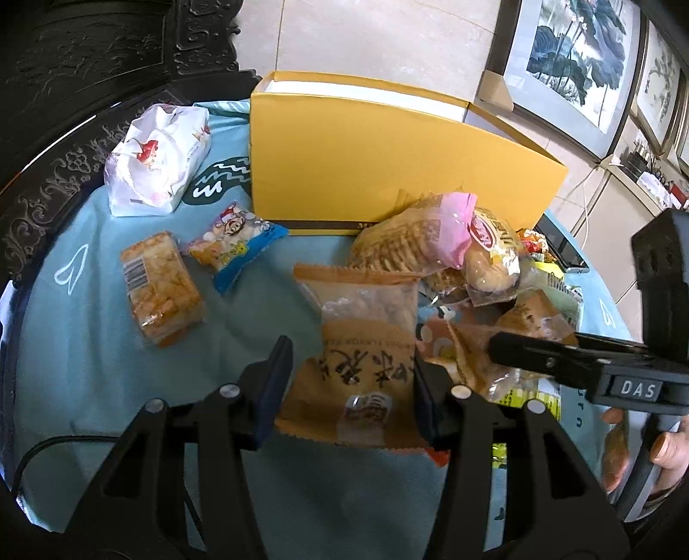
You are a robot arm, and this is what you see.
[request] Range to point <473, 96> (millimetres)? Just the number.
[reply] 481
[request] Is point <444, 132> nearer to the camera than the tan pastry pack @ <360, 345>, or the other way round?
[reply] tan pastry pack @ <360, 345>
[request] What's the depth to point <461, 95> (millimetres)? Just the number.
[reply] 483
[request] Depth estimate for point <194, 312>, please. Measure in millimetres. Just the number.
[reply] 146
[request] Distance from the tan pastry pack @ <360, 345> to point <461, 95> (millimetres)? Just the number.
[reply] 660
